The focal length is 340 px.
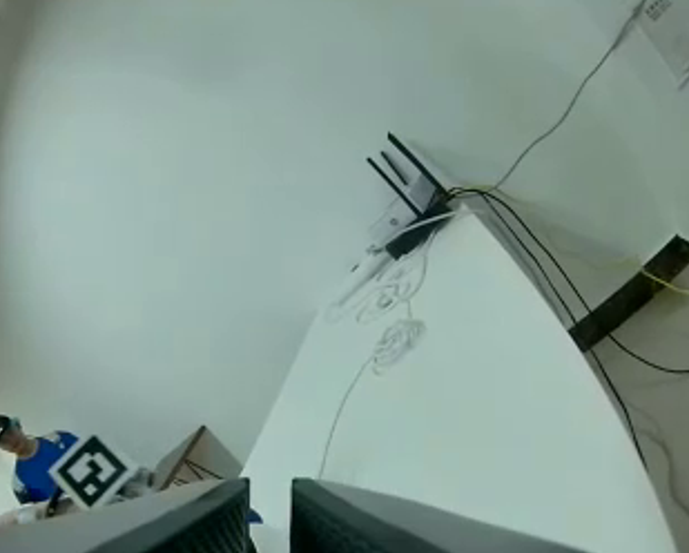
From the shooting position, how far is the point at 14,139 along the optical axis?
1002 millimetres

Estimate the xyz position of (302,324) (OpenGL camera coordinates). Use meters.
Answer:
(-0.150, -0.171, -1.188)

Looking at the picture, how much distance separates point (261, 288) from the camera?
1.16 m

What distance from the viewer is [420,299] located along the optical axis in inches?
22.34

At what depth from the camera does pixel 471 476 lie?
0.23 metres

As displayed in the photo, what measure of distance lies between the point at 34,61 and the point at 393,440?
1.73m

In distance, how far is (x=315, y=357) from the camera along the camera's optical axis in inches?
30.87

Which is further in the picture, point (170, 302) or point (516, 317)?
point (170, 302)

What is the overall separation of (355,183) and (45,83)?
1.27 metres

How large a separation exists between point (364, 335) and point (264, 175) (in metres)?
0.64

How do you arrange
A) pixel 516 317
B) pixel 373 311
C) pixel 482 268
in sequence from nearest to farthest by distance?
pixel 516 317, pixel 482 268, pixel 373 311

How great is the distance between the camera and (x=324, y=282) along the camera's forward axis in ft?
3.69

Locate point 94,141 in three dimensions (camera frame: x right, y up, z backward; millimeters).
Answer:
(-892, 533, -1000)

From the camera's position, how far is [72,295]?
125.3 centimetres

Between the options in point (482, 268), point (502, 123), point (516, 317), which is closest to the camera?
point (516, 317)

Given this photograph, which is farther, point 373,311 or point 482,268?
point 373,311

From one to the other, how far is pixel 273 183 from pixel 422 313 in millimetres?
695

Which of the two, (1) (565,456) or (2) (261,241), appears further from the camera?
(2) (261,241)

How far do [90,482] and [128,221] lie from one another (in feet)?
3.77

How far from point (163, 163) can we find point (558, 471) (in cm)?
123.3

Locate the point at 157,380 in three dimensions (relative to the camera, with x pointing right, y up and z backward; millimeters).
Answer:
(-875, -483, -1367)

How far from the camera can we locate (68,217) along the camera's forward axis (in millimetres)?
1114

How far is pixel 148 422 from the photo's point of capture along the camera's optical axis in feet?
4.87
